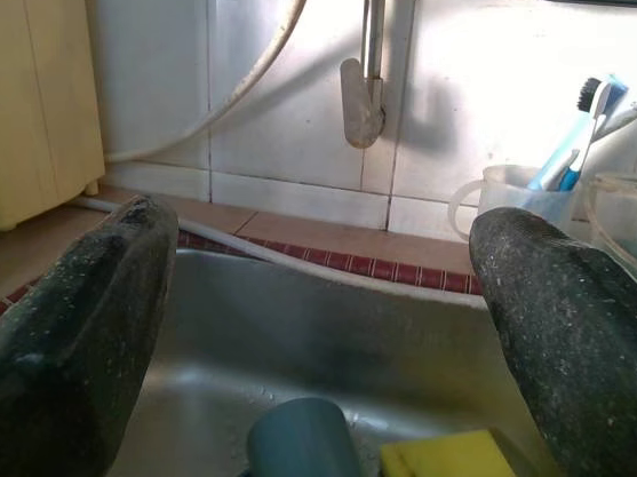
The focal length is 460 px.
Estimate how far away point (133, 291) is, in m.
0.07
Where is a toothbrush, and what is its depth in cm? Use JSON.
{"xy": [583, 145], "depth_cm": 30.9}
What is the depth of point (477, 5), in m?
0.37
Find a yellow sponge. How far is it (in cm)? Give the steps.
Position in the image: (447, 454)
Edge pixels: (381, 453), (502, 453)
Size in pixels = 502 − 381 = 121 px
True size ≈ 9.4 cm
Depth = focal length × true size / size in pixels = 460 × 9.4 / 121 = 35.7 cm
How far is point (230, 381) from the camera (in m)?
0.43
